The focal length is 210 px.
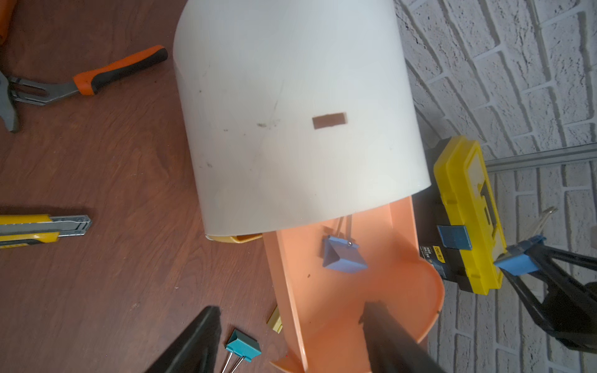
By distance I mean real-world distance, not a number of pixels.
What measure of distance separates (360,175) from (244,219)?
8.3cm

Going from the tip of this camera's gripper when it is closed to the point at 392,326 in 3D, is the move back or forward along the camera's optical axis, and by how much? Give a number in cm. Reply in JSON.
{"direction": "back", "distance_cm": 2.1}

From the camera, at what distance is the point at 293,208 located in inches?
5.23

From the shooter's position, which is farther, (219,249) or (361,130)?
(219,249)

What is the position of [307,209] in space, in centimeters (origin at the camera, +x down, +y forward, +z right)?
(1.1, 13.2, 0.9)

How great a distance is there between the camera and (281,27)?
0.14 m

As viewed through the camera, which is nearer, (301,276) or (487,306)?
(301,276)

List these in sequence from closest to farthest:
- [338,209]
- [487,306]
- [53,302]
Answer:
[338,209] < [53,302] < [487,306]

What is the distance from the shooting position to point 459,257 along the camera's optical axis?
529 millimetres

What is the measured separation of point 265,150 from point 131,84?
263 mm

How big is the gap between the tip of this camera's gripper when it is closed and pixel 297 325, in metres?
0.07

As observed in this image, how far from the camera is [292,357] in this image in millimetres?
171

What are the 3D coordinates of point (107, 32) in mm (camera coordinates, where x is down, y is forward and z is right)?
(-189, 266, -237)

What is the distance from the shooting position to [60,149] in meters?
0.23

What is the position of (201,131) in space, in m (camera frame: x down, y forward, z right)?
(-0.045, 0.169, -0.075)

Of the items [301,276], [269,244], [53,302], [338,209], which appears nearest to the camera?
[338,209]

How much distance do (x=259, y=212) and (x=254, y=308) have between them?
27.0cm

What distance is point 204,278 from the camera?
307 millimetres

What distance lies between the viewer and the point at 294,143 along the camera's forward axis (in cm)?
13.4

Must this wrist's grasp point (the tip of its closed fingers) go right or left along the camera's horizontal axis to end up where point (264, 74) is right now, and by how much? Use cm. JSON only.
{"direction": "left", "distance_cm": 2.0}

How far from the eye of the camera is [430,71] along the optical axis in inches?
19.35

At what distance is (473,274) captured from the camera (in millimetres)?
519

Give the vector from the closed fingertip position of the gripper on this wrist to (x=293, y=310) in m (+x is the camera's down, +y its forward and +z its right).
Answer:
(0.031, 0.058, -0.001)

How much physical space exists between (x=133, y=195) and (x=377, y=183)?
29.1 centimetres

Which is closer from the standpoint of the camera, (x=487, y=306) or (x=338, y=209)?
(x=338, y=209)

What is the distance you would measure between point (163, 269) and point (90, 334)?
0.09m

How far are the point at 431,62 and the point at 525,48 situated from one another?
0.15m
